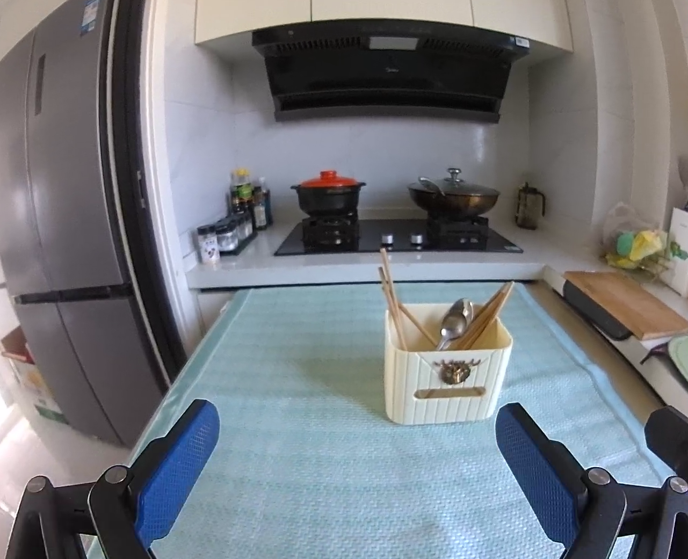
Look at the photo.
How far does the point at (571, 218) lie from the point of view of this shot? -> The camera's distance to the point at (571, 218) comes out to 961 millimetres.
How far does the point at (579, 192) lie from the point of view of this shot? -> The camera's distance to the point at (579, 192) comes out to 899 millimetres.
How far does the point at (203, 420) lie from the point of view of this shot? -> The camera's distance to the point at (203, 420) comes out to 96 millimetres.
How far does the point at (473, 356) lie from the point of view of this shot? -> The camera's distance to the point at (473, 356) comes out to 365 millimetres.
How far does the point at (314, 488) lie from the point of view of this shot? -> The camera's distance to the point at (314, 488) comes out to 330 millimetres.
